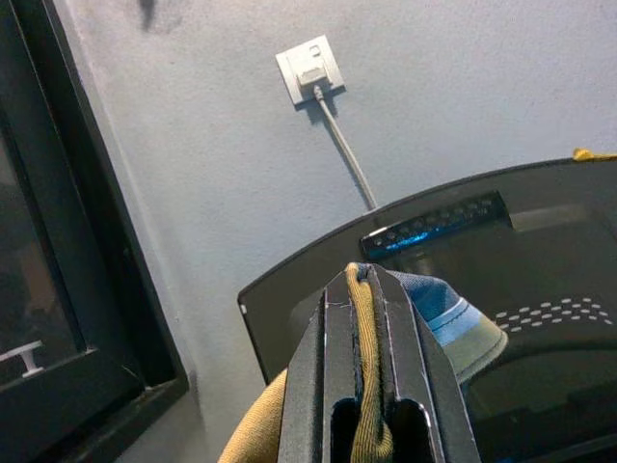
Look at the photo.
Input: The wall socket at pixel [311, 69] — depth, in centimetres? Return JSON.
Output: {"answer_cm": 60.8}
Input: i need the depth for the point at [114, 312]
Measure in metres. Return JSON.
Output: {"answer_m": 0.520}
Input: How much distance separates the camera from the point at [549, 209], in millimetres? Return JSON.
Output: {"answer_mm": 389}
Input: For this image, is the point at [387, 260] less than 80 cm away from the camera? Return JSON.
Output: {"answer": true}
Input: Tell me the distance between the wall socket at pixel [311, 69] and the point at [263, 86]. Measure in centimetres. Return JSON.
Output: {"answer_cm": 8.0}
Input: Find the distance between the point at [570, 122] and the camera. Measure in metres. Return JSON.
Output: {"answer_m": 0.575}
